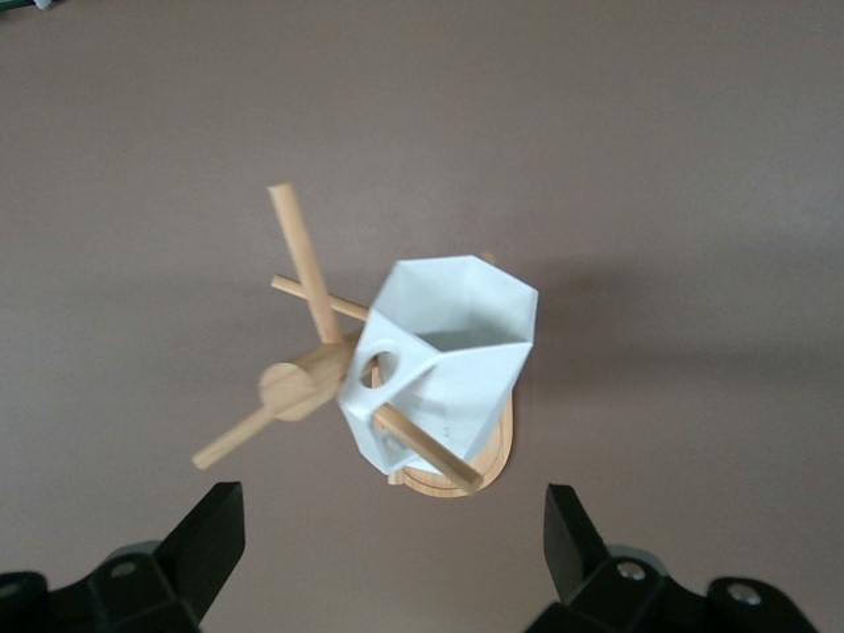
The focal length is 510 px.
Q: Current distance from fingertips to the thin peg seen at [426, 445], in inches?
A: 2.0in.
